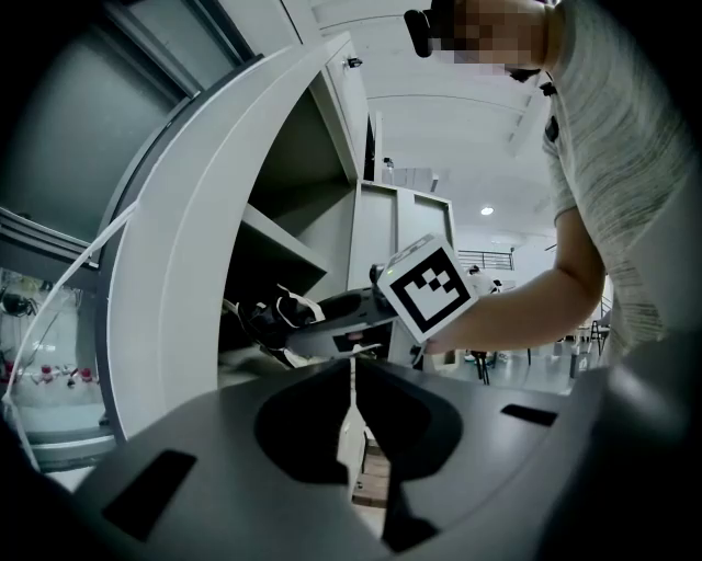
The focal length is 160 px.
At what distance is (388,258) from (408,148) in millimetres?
1730

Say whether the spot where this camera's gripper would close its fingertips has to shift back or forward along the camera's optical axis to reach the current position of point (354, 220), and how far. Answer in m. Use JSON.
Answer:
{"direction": "forward", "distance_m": 0.223}

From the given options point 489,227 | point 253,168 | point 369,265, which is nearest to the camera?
point 253,168

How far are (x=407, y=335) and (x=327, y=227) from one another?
304 millimetres

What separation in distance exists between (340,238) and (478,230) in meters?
5.283

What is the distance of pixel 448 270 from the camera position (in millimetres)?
112

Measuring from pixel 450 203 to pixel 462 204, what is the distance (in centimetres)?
420.8

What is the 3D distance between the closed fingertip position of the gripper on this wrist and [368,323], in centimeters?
3.2

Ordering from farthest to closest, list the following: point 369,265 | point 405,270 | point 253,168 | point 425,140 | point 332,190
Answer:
point 425,140 > point 332,190 > point 369,265 > point 405,270 > point 253,168

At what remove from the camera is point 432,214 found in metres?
0.372

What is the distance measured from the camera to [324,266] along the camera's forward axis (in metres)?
0.323

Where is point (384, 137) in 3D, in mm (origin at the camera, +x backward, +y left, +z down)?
(-1347, -326, -1462)

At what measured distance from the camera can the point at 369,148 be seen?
1.440ft

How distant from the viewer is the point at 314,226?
37.1 cm

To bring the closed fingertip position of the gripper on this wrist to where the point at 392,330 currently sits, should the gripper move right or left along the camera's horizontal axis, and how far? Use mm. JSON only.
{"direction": "right", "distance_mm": 25}

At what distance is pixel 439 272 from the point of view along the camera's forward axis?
0.370 ft

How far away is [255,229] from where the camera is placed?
0.501 ft

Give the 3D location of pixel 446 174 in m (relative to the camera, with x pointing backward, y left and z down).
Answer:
(-2.673, -1.867, -2.114)

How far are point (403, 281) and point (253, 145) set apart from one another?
13.4 cm

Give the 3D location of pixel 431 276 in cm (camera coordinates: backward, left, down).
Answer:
(-11.4, -5.8, -0.4)

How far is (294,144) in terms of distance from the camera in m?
0.260

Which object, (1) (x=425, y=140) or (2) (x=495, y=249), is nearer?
(1) (x=425, y=140)

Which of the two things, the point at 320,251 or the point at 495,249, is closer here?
the point at 320,251

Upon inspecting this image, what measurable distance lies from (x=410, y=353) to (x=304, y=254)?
20.4 cm

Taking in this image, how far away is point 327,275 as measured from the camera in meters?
0.337

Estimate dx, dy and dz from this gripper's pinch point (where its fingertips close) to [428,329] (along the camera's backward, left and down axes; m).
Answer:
(-0.009, -0.051, -0.016)

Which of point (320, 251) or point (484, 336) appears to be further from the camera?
point (320, 251)
